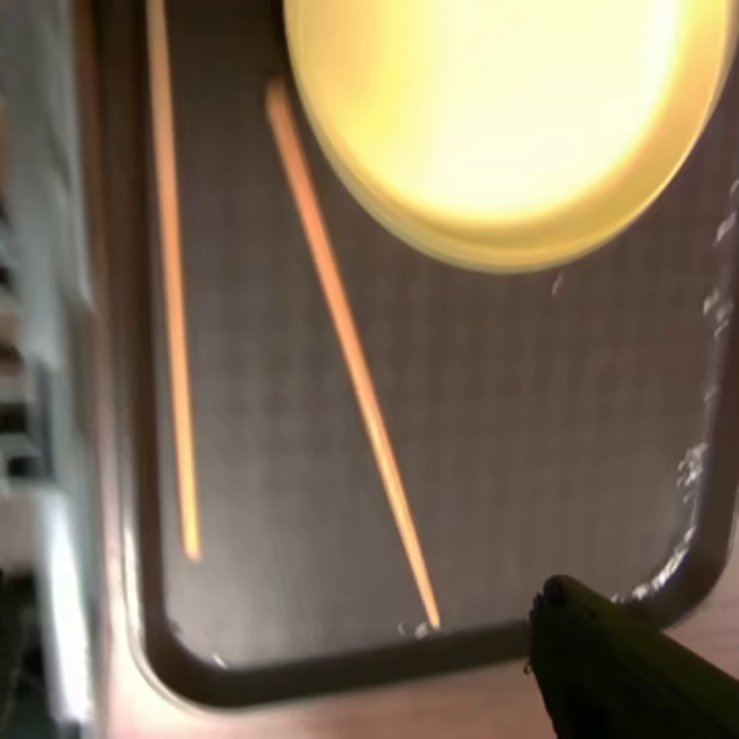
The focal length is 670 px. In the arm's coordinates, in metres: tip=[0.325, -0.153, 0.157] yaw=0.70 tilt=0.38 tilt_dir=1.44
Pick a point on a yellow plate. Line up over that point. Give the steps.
Yellow plate: pixel (510, 111)
Where the gripper would land: (150, 375)
Error right in the picture ≈ 0.144 m
Error up in the picture ≈ 0.101 m
Picture right, in the arm's axes = (cos(yaw), sin(yaw)) = (cos(0.70), sin(0.70)) = (0.765, 0.644)
Picture up, in the arm's axes = (-sin(yaw), cos(yaw)) = (-0.644, 0.765)
Move = error right × picture right + error up × picture up = 0.144 × (0.765, 0.644) + 0.101 × (-0.644, 0.765) = (0.045, 0.170) m
Goal = tip + move = (0.325, -0.153) + (0.045, 0.170) = (0.370, 0.017) m
Length of the move = √(0.045² + 0.170²) = 0.176 m
Lined up before moving (within 0.02 m)? 0.176 ≥ 0.02, so no
